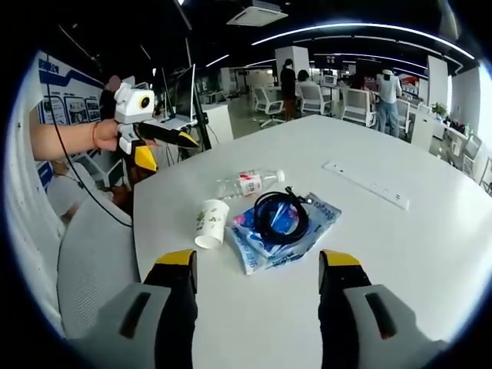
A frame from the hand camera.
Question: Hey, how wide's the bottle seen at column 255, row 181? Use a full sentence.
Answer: To fit around the bottle seen at column 255, row 181, the fingers should spread 0.058m.

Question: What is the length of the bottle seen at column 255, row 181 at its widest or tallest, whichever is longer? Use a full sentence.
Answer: The physical length of the bottle seen at column 255, row 181 comes to roughly 0.175m.

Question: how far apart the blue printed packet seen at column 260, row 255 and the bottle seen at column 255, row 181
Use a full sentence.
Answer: distance from the blue printed packet seen at column 260, row 255 to the bottle seen at column 255, row 181 is roughly 0.182m

